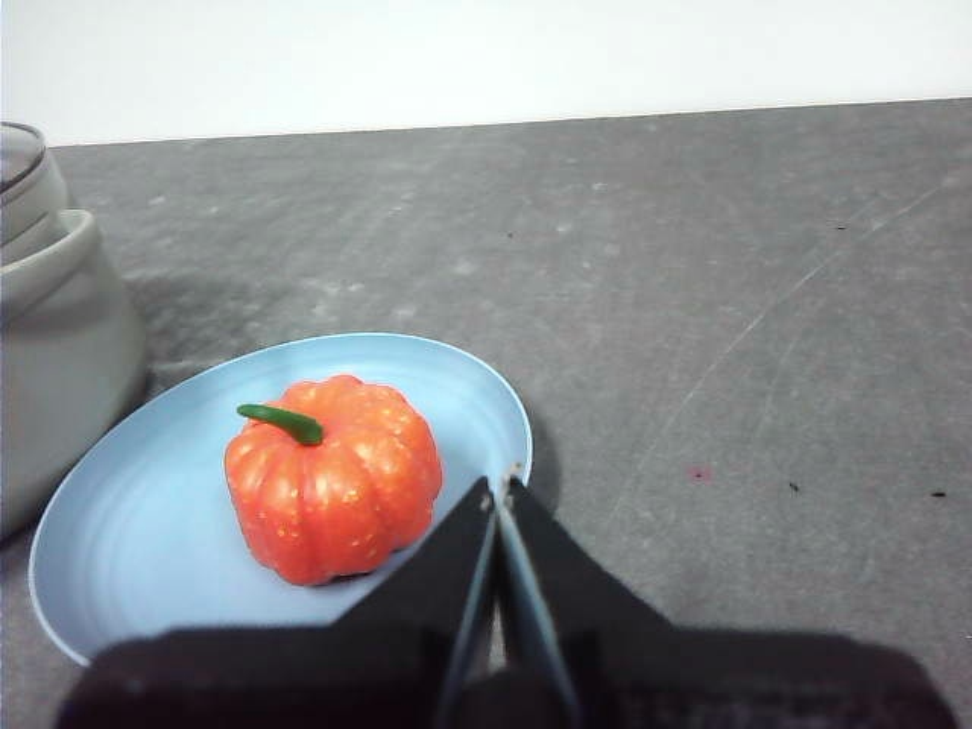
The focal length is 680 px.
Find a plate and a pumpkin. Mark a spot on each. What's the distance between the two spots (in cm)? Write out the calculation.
Plate: at (138, 532), depth ≈ 29.3 cm
Pumpkin: at (333, 480), depth ≈ 23.4 cm
Offset in the image plane ≈ 10.2 cm
Depth offset = 29.3 - 23.4 = 5.9 cm
Distance = √(offset in the image plane² + depth offset²) = √(10.2² + 5.9²) = 11.8 cm
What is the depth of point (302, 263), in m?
0.506
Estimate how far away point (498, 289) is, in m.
0.440
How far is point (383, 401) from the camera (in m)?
0.259
